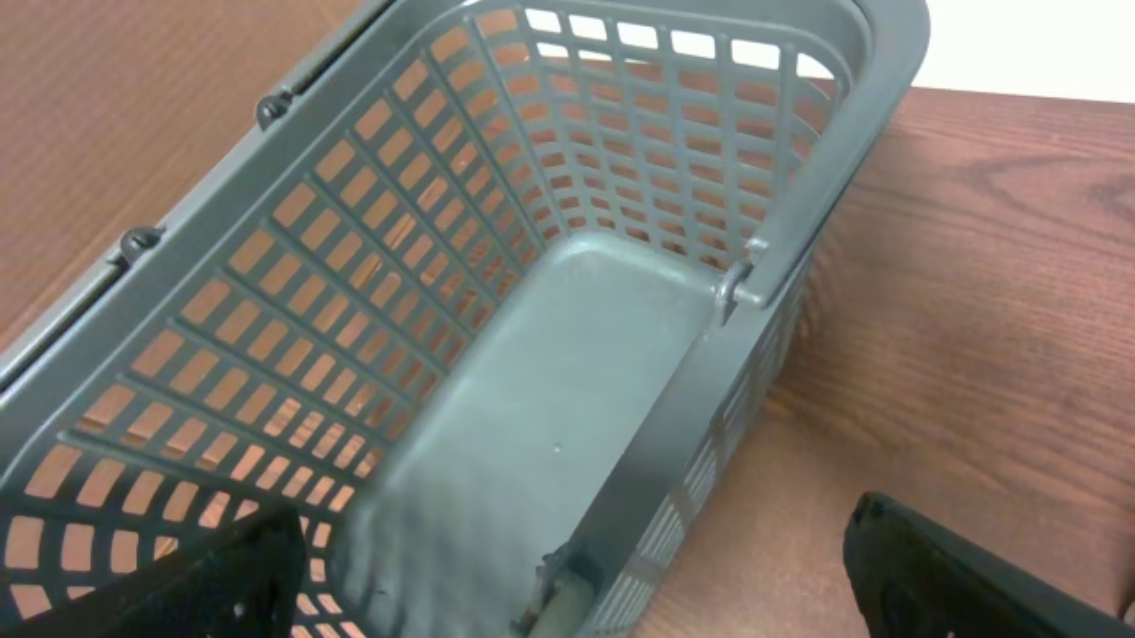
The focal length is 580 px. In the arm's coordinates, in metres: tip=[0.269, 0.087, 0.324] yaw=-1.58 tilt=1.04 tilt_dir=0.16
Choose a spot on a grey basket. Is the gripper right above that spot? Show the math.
Grey basket: at (435, 335)
Spot straight below the gripper: (635, 576)
Error right in the image: about -0.190 m
Error up in the image: about 0.212 m
Image right, in the arm's axes = (cos(yaw), sin(yaw)) = (cos(-1.58), sin(-1.58)) = (-0.009, -1.000)
Image up, in the arm's axes = (-sin(yaw), cos(yaw)) = (1.000, -0.009)
Move = error right * image right + error up * image up = -0.190 * (-0.009, -1.000) + 0.212 * (1.000, -0.009) = (0.214, 0.188) m
Target = tip + move = (0.269, 0.087) + (0.214, 0.188) = (0.483, 0.275) m
Length of the move = sqrt(0.214^2 + 0.188^2) = 0.285 m
Lined up (within 0.02 m)? 0.285 >= 0.02, so no
